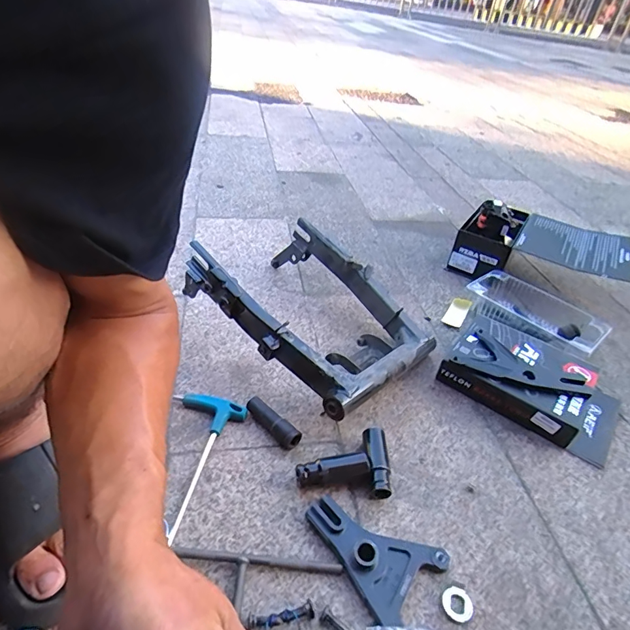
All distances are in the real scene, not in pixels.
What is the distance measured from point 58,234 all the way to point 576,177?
1.525 m

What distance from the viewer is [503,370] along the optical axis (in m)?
0.569

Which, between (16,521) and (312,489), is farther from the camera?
(312,489)

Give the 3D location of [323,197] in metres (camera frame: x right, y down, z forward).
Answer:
(0.020, -0.290, 1.054)

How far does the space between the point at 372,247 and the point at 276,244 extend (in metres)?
0.199

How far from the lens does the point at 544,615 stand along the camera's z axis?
390 mm

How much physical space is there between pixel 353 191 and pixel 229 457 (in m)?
0.805

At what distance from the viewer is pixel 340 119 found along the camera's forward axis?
1560 millimetres

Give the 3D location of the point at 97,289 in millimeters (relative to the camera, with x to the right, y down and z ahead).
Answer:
(-140, -17, 277)

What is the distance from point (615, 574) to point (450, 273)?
1.730 ft

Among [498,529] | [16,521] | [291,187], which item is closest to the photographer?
[16,521]

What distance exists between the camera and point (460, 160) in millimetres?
1352

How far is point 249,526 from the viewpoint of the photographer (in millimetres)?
428

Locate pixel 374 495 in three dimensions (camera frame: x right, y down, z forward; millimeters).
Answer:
(64, 194, 461)

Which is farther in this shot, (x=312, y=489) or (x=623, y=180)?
(x=623, y=180)

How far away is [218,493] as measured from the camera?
1.481ft

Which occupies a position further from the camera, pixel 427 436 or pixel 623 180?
pixel 623 180

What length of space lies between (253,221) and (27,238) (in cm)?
74.9

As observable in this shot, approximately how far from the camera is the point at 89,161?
0.635 feet

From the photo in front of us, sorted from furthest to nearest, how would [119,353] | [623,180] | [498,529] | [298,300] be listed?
[623,180], [298,300], [498,529], [119,353]

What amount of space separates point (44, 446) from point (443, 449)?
1.394 ft

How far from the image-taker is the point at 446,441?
530 millimetres

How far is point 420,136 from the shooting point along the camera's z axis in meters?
1.490
